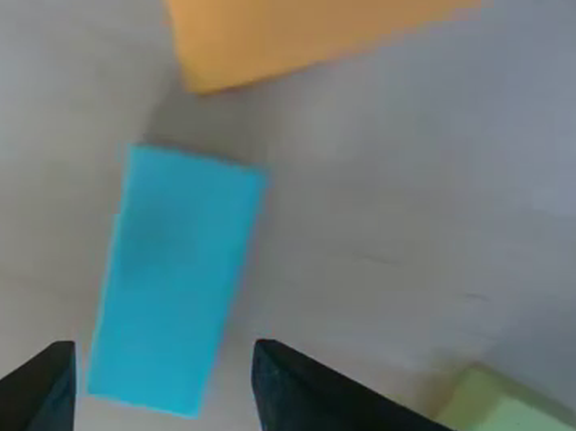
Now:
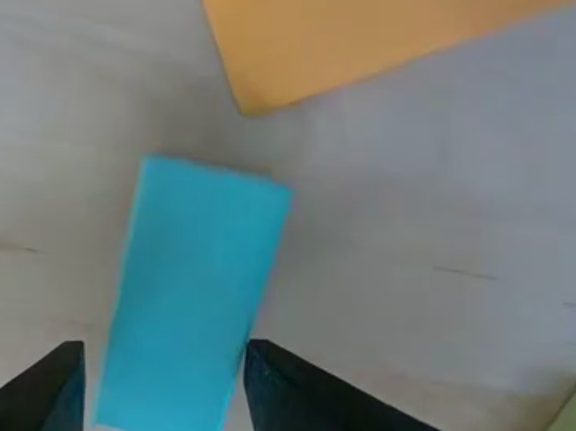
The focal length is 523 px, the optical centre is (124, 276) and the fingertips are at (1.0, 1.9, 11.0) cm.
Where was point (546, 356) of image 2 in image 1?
[445, 338]
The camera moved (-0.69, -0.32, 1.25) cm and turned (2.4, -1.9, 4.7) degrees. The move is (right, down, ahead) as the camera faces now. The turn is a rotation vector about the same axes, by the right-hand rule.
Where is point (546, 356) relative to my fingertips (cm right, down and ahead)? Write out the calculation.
In image 1: (445, 338)
Lens distortion: small
Corrected for the turn = (445, 338) rotated by (-2.4, 1.9, -4.7) degrees = (476, 334)
Disparity in x = 476 - 546 = -70 px
Pixels from centre = 476 - 124 = 352 px
Depth = (focal length * move right - pixels from centre * move ahead) / disparity = (523 * (-0.69) - 352 * 1.25) / (-70) = (-360.87 - 440) / (-70) = -800.87 / (-70) = 11.4 cm
Right of the camera = (x - centre x) * depth / focal length = (546 - 124) * 11.4 / 523 = 9.2 cm
Down from the camera = (y - centre y) * depth / focal length = (356 - 276) * 11.4 / 523 = 1.7 cm
From the fingertips = (right, down, depth) - fingertips = (9.2, 1.7, 11.4) - (1.0, 1.9, 11.0) = (8.2, -0.2, 0.4) cm
Would the fingertips close on that exact spot? no
